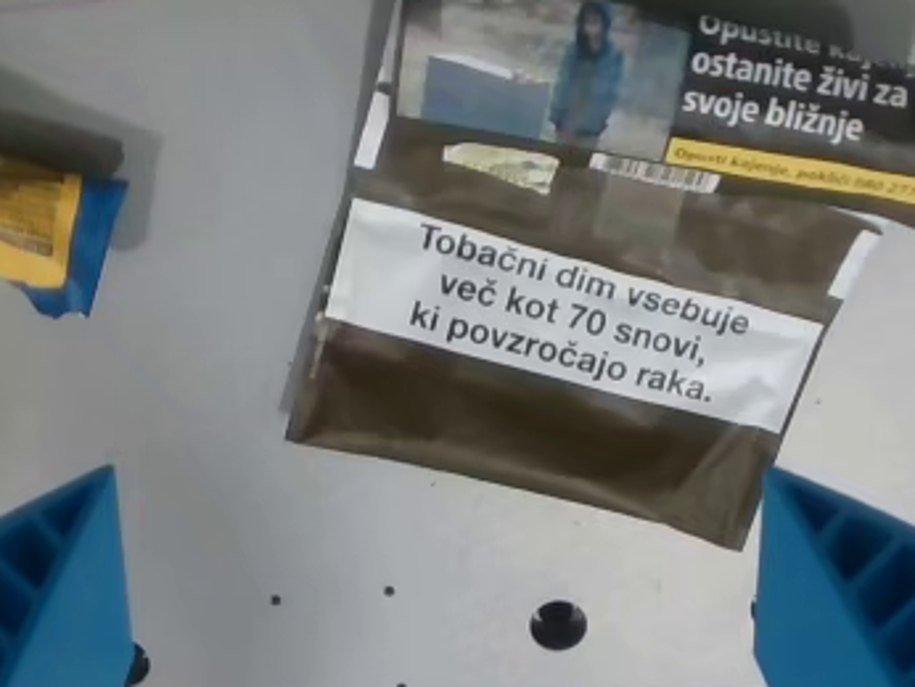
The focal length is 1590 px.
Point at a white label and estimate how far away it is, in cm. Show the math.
Position in the image: (427, 281)
Endpoints: (339, 257), (799, 379)
Span in the image = √((799 - 339)² + (379 - 257)²) = 476 px
True span ≈ 13.8 cm
Depth = focal length · true span / span in the image = 1590 · 13.8 / 476 = 46.1 cm
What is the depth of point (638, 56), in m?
0.399
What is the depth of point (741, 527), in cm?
48.2
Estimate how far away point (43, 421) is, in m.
0.474
